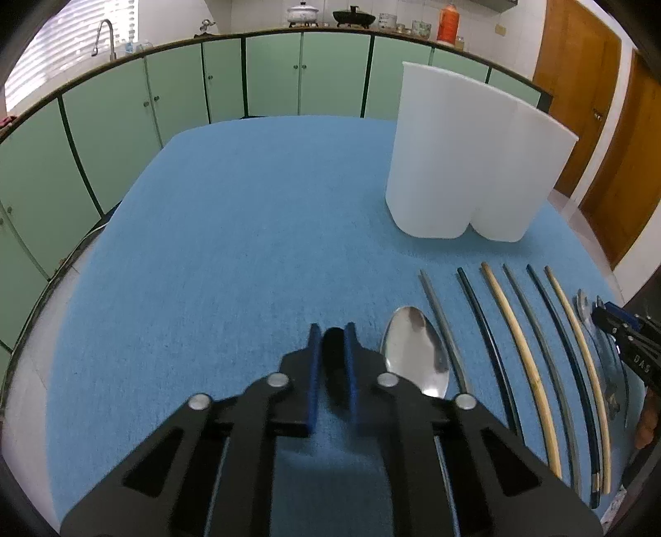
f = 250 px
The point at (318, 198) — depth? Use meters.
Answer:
The camera is 0.207 m from the point at (318, 198).
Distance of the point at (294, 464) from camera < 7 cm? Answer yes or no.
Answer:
No.
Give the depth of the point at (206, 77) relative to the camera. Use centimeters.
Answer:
The camera is 109.1 cm from the point at (206, 77).
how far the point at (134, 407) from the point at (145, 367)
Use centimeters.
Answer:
Around 2.5 cm, point to point.
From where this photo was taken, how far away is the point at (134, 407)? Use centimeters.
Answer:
The point at (134, 407) sits about 9.1 cm away.
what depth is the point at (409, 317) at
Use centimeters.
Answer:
12.8 cm, roughly.
